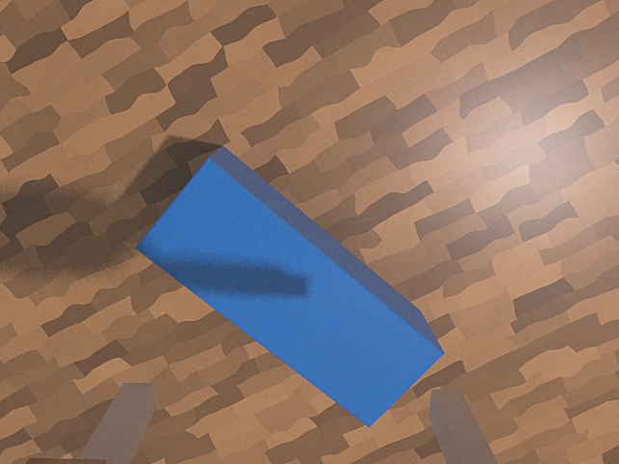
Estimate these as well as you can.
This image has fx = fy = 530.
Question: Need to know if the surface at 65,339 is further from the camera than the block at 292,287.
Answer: Yes

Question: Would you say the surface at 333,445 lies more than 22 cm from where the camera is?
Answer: Yes

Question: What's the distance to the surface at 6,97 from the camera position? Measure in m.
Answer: Around 0.287 m

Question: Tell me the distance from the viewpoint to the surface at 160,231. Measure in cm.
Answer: Around 25.1 cm

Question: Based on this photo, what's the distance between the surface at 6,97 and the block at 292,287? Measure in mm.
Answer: Around 188 mm

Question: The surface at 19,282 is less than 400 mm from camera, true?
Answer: Yes

